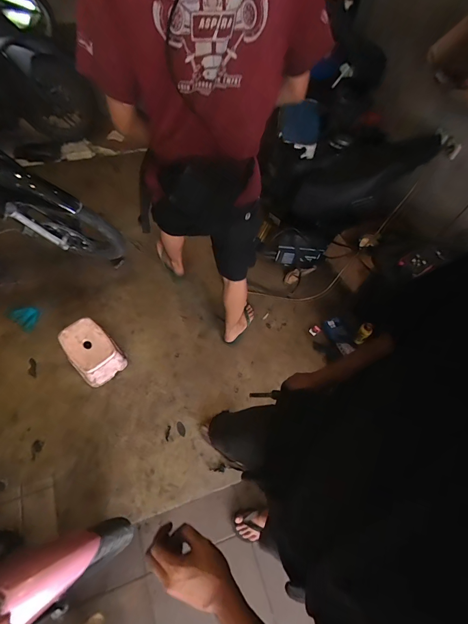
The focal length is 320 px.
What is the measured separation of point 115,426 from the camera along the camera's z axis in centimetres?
149.1

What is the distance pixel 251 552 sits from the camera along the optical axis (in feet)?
4.150

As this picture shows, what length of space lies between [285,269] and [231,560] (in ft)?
4.905

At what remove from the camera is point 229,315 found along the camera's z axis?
164.8 centimetres

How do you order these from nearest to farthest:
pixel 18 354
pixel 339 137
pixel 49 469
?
1. pixel 49 469
2. pixel 18 354
3. pixel 339 137

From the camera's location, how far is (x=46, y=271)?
2.080 m

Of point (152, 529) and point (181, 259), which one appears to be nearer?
point (152, 529)

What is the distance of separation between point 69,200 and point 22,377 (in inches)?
34.38

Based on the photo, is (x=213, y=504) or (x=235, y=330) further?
(x=235, y=330)

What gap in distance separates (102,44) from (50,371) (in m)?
1.373

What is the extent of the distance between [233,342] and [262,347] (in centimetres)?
16.2

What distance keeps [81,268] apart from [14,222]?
0.532m

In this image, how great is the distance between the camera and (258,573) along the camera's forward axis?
1230mm

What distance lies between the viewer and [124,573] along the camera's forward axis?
1.228 m

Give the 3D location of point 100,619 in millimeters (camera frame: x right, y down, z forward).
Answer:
(-479, 1108, 1144)

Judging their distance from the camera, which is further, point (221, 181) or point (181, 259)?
point (181, 259)

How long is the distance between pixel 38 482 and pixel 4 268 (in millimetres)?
1433

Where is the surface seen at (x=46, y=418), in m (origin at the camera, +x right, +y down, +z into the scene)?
(-0.860, 0.488, 1.457)

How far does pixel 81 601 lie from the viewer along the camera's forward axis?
3.751ft

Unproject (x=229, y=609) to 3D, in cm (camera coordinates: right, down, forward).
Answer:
(-0.6, 39.8, 42.5)

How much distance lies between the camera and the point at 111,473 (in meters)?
1.398

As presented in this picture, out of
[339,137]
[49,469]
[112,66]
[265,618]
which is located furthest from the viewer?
[339,137]

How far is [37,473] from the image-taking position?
4.480 feet
